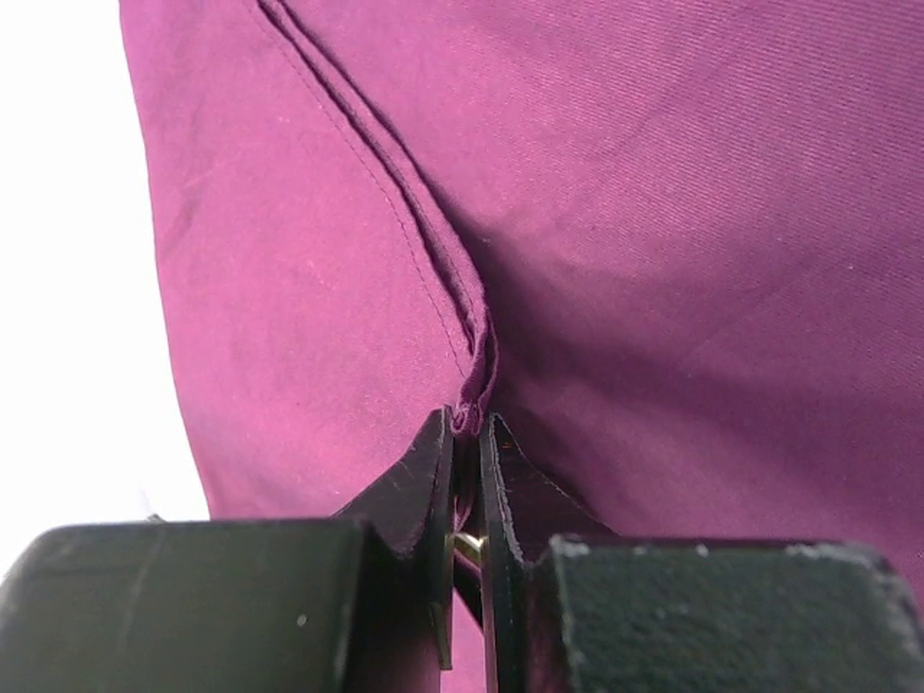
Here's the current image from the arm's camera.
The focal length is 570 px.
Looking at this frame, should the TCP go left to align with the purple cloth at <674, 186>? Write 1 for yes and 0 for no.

0

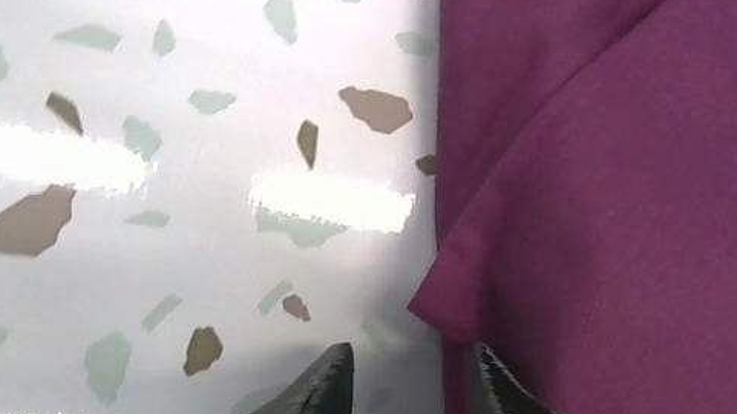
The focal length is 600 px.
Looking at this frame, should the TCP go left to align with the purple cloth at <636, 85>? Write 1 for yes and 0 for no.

0

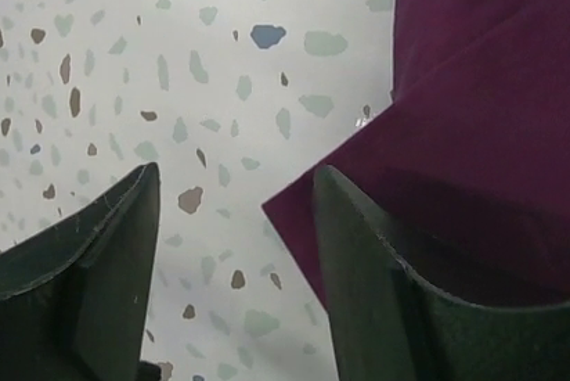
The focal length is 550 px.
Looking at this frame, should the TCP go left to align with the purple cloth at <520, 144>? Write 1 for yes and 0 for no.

0

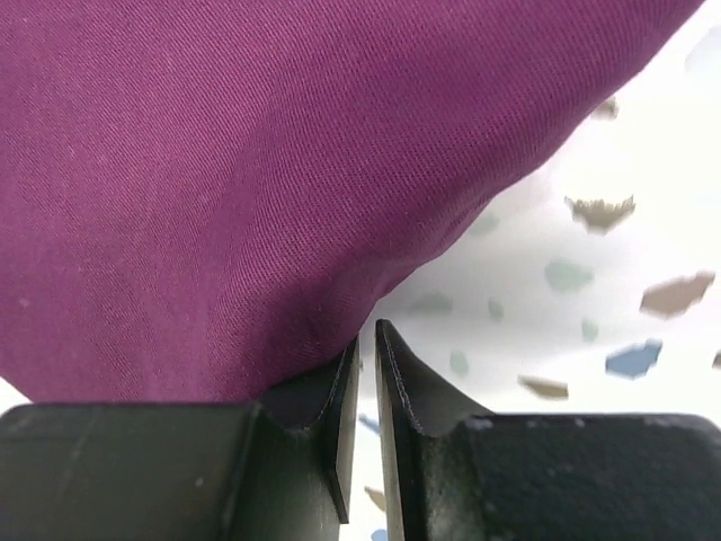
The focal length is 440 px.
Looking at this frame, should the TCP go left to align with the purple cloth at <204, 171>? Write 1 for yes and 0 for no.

1

